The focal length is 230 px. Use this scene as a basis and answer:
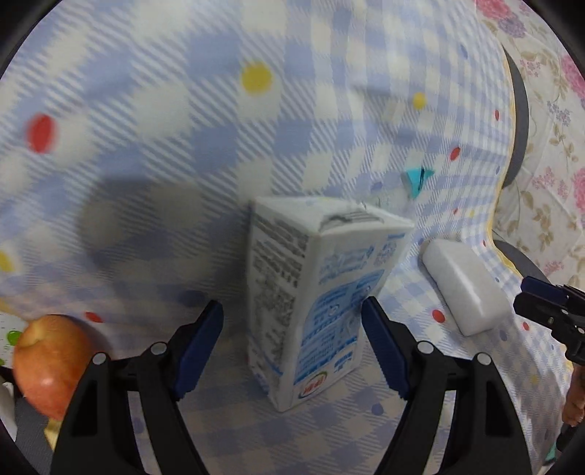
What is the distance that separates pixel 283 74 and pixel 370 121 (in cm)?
6.3

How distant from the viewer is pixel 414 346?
0.232ft

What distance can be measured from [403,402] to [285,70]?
19.0cm

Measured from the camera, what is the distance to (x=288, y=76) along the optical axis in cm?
6.4

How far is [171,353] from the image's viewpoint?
68mm

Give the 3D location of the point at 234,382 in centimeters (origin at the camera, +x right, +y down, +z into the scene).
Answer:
(-3.5, 8.2, 11.7)

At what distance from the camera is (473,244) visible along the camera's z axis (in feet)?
0.821

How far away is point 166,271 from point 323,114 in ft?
0.325

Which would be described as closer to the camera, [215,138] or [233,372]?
[215,138]

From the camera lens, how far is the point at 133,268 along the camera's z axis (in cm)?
8.5

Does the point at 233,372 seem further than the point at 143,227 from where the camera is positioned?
Yes

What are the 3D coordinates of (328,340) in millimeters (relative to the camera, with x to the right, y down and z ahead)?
(18, 44, 100)

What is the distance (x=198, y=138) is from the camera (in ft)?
0.204

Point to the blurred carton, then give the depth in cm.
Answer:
[311, 292], 7.3 cm

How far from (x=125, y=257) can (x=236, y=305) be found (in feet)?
0.228

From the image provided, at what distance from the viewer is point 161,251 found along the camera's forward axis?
0.277 ft

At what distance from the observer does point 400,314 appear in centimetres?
16.3

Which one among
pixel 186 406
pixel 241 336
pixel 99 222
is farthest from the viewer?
pixel 241 336
